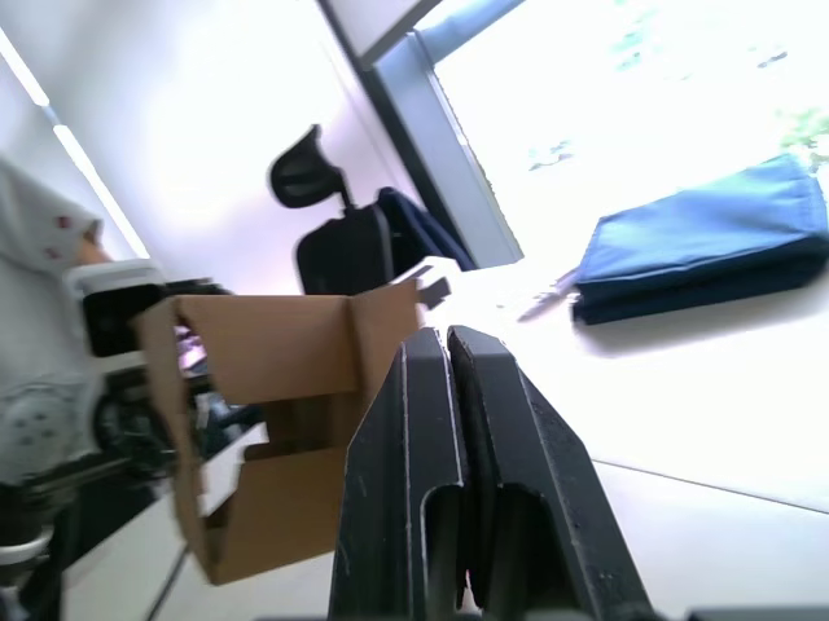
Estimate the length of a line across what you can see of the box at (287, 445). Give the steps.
Physical size ≈ 9.4 cm
Opposite edges: (278, 297), (295, 562)
Size in the image = √((295 − 278)² + (562 − 297)²) = 266 px
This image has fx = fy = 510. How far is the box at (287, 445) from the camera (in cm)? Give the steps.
Depth = focal length × physical size ÷ size in the image = 510 × 9.4 ÷ 266 = 18.0 cm
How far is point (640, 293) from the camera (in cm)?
49.8
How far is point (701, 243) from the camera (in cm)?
47.5
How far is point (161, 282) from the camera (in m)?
0.269
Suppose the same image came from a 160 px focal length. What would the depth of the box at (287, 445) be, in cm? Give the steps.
Depth = focal length × physical size ÷ size in the image = 160 × 9.4 ÷ 266 = 5.7 cm
